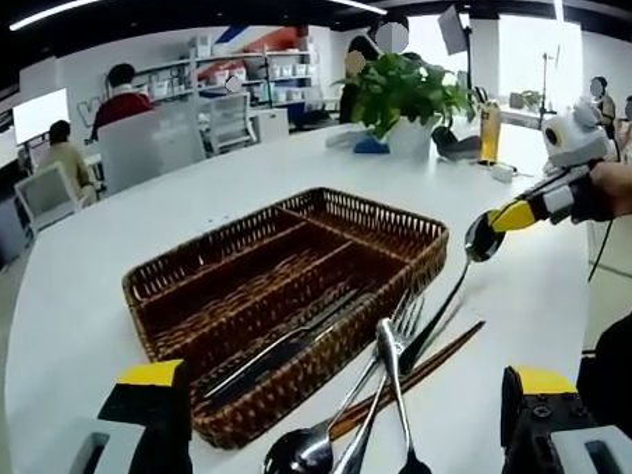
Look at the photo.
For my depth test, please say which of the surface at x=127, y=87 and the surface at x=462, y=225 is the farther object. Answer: the surface at x=127, y=87
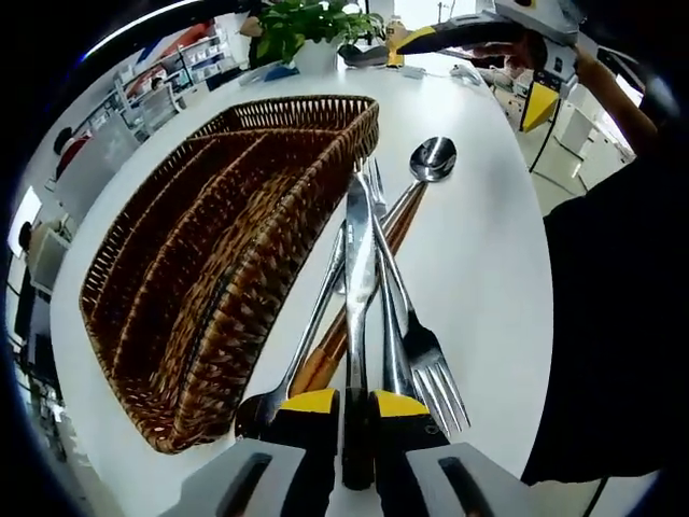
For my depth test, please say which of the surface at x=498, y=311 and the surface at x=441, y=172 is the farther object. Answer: the surface at x=441, y=172
